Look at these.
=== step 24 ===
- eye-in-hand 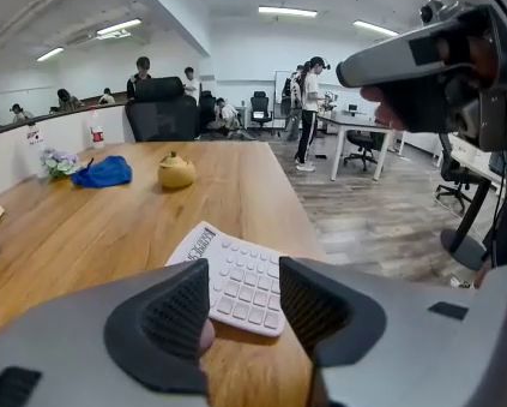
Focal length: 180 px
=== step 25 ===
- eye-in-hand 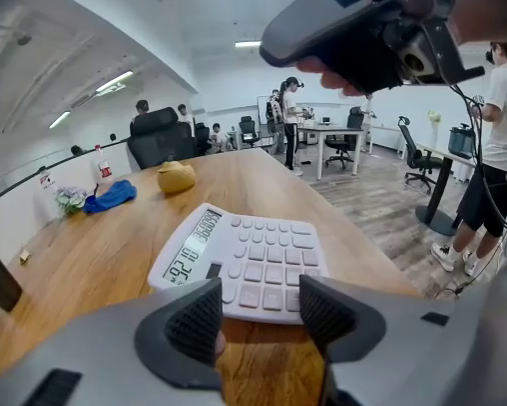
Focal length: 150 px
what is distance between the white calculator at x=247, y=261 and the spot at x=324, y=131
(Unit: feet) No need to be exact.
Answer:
7 feet
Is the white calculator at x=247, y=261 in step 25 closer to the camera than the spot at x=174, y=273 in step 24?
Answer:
no
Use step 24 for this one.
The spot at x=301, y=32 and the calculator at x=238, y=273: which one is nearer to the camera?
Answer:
the calculator at x=238, y=273
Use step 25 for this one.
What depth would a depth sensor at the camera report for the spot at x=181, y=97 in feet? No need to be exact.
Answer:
12 feet
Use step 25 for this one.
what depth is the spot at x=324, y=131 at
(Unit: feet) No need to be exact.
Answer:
6 feet
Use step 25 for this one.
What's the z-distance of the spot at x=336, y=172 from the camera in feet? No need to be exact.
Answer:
8 feet
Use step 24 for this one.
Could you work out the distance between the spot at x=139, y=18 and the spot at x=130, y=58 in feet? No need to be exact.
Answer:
4 feet
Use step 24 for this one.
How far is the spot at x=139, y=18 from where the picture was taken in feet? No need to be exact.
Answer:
7 feet
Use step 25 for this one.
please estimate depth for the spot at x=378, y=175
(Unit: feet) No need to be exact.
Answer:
7 feet
